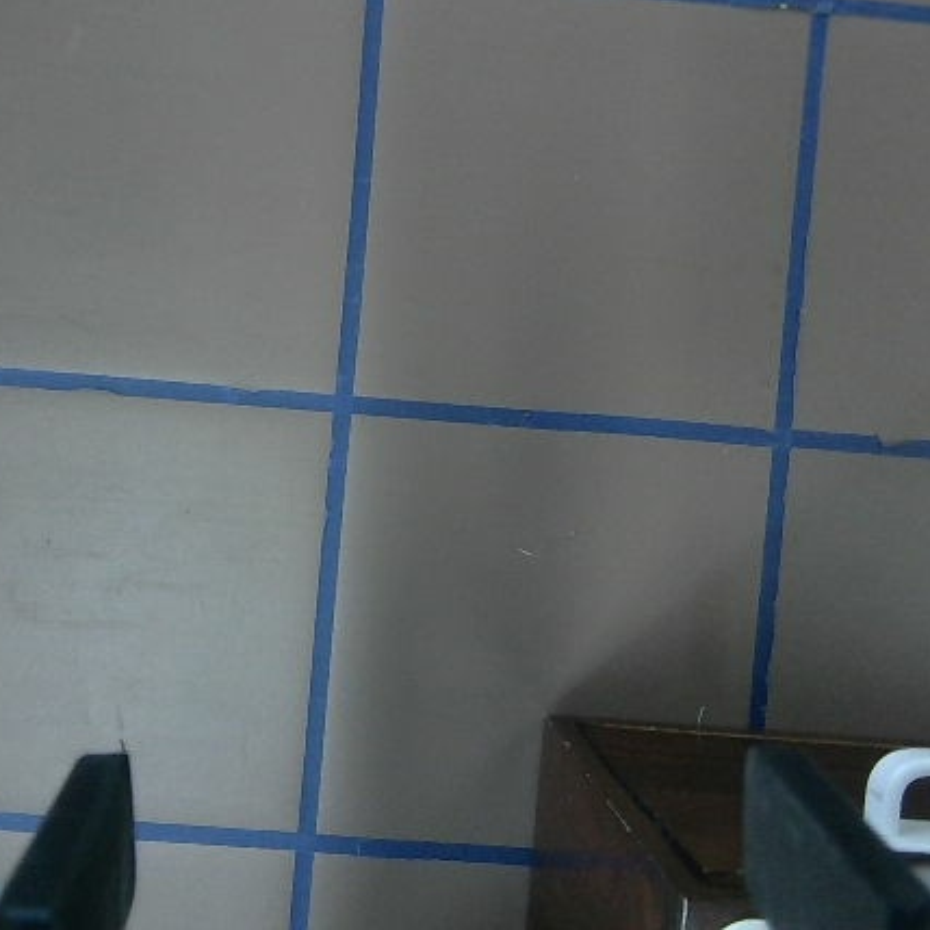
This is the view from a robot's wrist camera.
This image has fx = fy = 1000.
[request] What's the distance from my viewpoint to the handle at pixel (x=900, y=768)? (Unit: cm)
[reply] The depth is 38.6 centimeters.
[request] left or right of the jaws: the handle at pixel (x=900, y=768)
[reply] Right, as far as I can tell.
